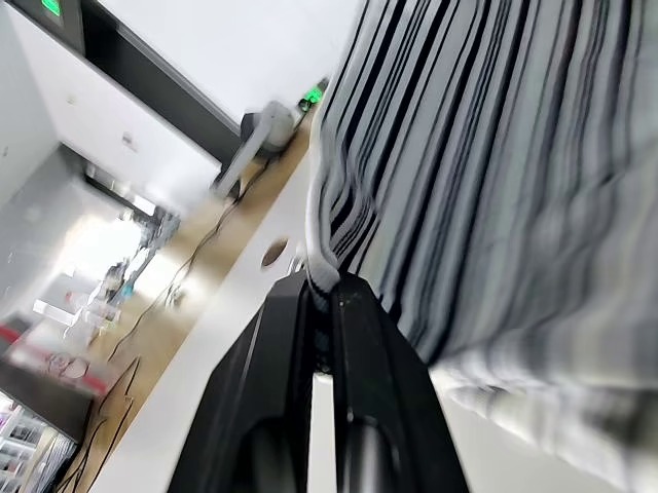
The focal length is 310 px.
### What is the distance between the camera and the white machine @ x=255, y=139? Answer in a sentence.
The estimated depth of the white machine @ x=255, y=139 from the camera is 657mm.

### What is the direct line distance between the white machine @ x=255, y=139 and the spot at x=325, y=255? Answer in a sentence.
The real-world distance between the white machine @ x=255, y=139 and the spot at x=325, y=255 is approximately 648mm.

### Does the camera see the spot at x=519, y=405 from a shorter distance than the spot at x=291, y=345? Answer yes or no.
no

### Please verify whether the lens is less than 200mm from the spot at x=610, y=254. Answer yes or no.
yes

### What's the camera depth reading for the spot at x=599, y=254? Answer in a sentence.
The distance from the camera to the spot at x=599, y=254 is 112mm.

### What's the depth of the spot at x=325, y=255 in this frame? Answer in a sentence.
Measured from the camera, the spot at x=325, y=255 is 84mm away.

